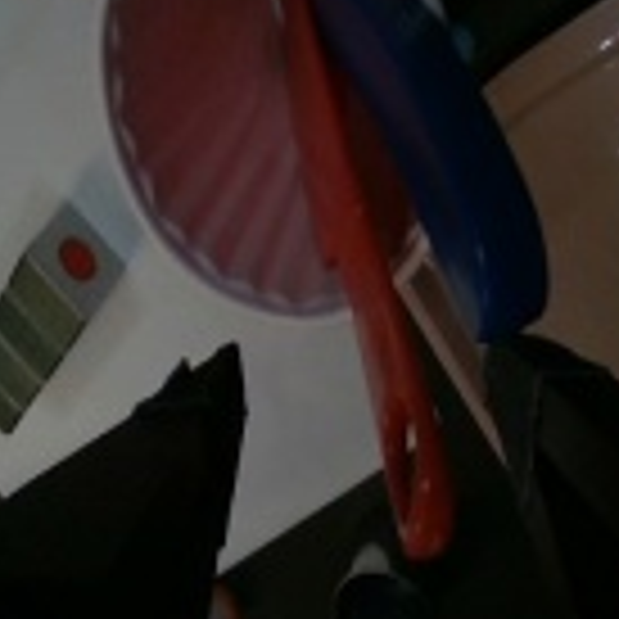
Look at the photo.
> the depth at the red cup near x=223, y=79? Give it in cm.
23.4 centimetres
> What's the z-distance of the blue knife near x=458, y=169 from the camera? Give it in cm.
13.7 centimetres
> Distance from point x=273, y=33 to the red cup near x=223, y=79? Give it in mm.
27 millimetres
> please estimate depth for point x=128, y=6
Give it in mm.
189 millimetres
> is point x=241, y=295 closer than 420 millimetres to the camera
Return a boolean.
true
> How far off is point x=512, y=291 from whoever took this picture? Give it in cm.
13.5 centimetres
